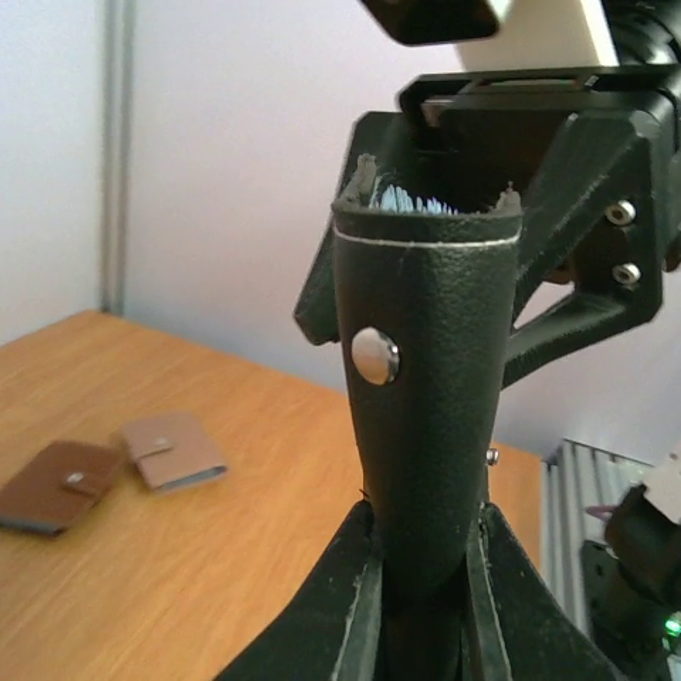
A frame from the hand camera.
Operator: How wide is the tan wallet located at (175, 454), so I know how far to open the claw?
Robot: about 0.079 meters
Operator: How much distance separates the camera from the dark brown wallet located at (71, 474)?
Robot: about 0.509 meters
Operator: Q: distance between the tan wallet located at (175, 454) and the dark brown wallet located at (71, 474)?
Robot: about 0.092 meters
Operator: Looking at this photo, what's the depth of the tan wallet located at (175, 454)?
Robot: about 0.568 meters
